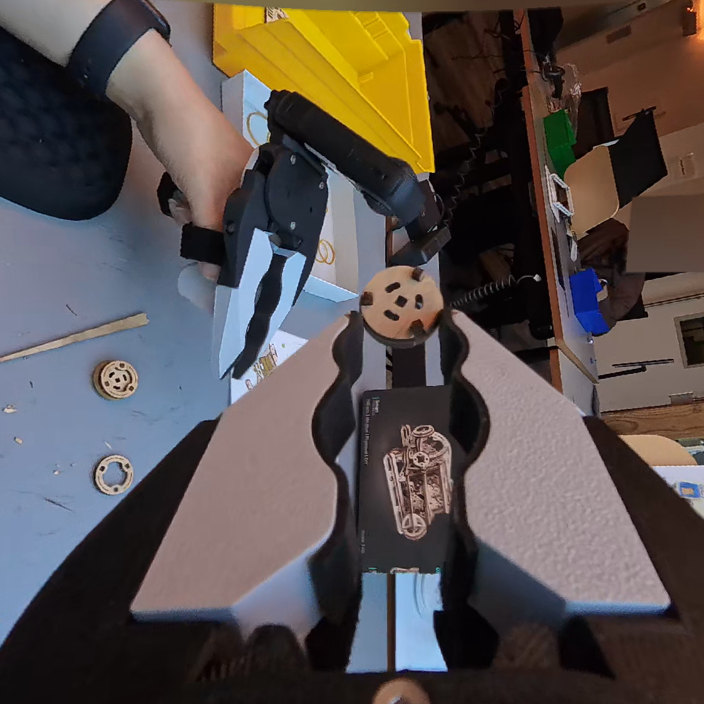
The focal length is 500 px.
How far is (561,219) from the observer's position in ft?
7.383

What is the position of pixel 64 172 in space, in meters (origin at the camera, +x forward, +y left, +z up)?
(0.353, 0.182, 0.116)

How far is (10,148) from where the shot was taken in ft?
1.080

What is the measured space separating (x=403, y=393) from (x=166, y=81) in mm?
372

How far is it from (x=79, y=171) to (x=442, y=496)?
42.0 cm

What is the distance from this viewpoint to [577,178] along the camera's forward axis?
2.190m

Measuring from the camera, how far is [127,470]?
365mm

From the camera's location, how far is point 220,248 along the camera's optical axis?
13.26 inches

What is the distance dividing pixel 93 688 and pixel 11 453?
1.000 feet

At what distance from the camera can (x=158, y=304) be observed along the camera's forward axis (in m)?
0.413

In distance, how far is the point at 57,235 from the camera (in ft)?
1.186

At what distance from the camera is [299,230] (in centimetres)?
36.4

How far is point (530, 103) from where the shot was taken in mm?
2118

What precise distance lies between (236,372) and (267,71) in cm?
32.4

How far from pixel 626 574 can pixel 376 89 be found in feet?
2.603

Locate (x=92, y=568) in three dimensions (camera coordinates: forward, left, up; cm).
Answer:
(7.2, 3.4, -2.9)

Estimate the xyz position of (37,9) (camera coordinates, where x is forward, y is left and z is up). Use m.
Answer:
(0.309, 0.172, 0.191)
